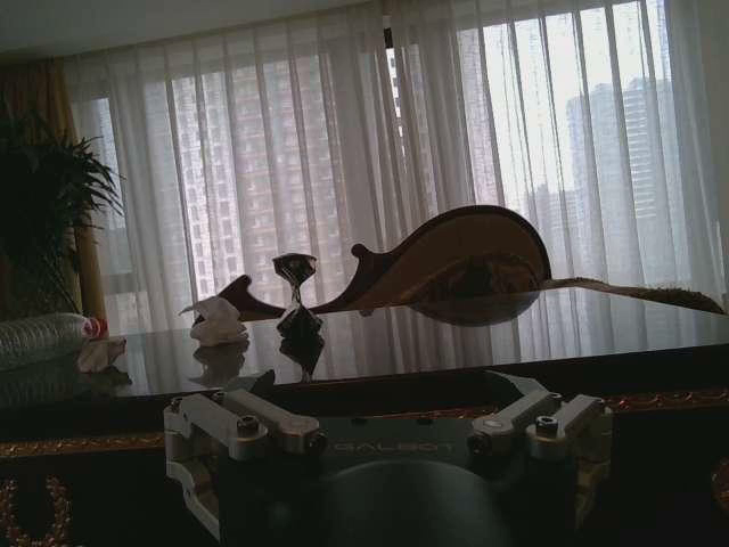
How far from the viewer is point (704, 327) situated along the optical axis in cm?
34.1

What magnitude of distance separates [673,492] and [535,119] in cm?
256.0

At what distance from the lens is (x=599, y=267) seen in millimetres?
2478

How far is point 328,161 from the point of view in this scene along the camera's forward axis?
2.605 m

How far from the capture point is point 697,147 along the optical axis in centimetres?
242.2

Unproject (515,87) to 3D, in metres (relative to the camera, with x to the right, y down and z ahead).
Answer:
(0.880, -1.076, 2.513)

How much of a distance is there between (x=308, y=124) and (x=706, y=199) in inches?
89.39

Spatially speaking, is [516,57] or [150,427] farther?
[516,57]

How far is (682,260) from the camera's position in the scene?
2.446m

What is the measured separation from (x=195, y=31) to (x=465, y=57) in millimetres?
1536

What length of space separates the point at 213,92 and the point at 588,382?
9.276 feet

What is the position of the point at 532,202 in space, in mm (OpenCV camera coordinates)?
(978, -422, 2522)

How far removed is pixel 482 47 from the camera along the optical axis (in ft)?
8.280

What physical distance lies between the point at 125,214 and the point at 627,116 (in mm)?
2987

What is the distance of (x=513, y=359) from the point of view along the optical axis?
31.7 cm

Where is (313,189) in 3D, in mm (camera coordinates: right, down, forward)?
(-274, -509, 2616)

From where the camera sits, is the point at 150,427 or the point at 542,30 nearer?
the point at 150,427

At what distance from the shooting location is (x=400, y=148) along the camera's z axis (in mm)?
2574

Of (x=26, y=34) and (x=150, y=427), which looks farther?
(x=26, y=34)

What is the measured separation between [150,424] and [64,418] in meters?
0.073

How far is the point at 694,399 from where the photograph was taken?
0.292m
